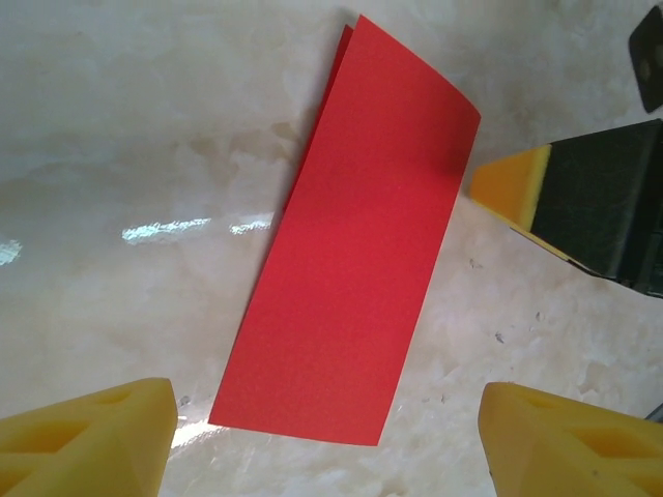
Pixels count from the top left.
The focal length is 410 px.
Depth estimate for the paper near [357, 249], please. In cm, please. about 20.4 centimetres
